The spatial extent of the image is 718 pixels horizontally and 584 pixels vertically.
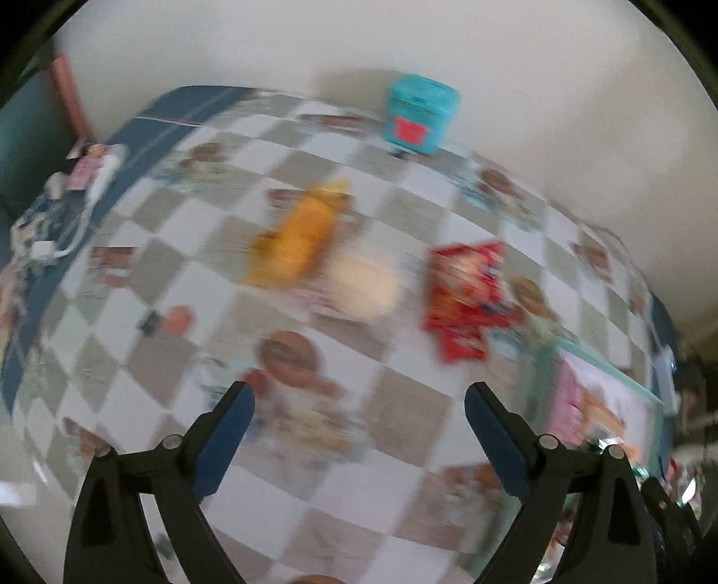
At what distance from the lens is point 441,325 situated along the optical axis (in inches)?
8.47

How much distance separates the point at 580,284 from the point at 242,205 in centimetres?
41.5

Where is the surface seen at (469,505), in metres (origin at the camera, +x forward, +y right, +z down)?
(0.169, 0.091, 0.161)

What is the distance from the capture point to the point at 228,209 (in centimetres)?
24.9

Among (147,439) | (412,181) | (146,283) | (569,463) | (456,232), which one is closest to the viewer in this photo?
(569,463)

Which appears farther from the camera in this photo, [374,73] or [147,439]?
[374,73]

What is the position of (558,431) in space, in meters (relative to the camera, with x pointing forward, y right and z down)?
(0.158, 0.158, 0.097)

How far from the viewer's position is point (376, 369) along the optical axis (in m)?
0.207

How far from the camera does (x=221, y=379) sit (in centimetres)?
18.9

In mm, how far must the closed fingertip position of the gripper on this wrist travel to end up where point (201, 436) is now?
79

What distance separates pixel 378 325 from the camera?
0.726ft

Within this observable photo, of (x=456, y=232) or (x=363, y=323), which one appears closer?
(x=363, y=323)

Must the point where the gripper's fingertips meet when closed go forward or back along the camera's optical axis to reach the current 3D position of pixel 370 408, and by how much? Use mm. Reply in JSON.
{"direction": "forward", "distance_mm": 65}

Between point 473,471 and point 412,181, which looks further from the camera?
point 412,181

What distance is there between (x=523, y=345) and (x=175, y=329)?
0.317 meters

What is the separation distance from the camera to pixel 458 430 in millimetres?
194

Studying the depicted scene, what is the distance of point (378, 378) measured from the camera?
204mm

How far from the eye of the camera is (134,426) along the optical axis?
159mm

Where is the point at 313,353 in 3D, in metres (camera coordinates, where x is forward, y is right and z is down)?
(0.206, -0.033, 0.034)

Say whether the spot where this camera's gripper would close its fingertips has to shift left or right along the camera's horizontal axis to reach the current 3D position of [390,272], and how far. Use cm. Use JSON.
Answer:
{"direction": "right", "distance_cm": 2.4}

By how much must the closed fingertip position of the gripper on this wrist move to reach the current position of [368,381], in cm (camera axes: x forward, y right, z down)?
(7.2, 0.8, 2.0)

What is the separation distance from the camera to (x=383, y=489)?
171mm

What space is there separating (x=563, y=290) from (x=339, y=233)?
26.8cm

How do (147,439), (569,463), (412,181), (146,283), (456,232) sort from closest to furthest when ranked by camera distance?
(569,463)
(147,439)
(146,283)
(456,232)
(412,181)

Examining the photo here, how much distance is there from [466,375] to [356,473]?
4.61 inches

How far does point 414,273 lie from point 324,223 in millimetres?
94

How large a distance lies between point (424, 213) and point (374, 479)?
0.254 m
